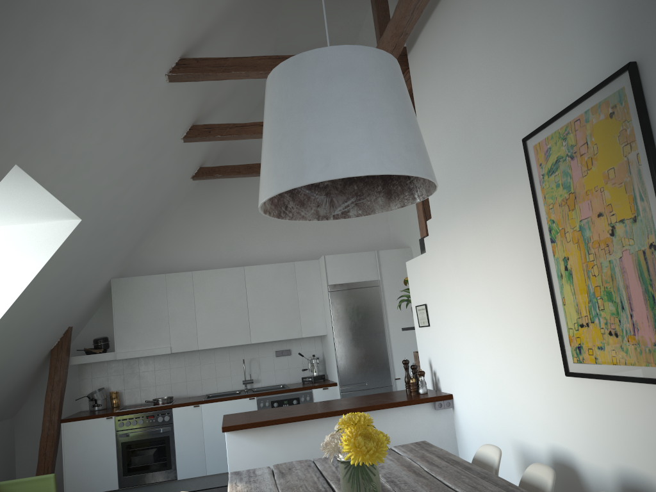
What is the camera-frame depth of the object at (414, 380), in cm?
445.1
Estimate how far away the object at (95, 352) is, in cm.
649.0
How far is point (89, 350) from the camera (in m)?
6.48
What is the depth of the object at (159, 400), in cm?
640.6
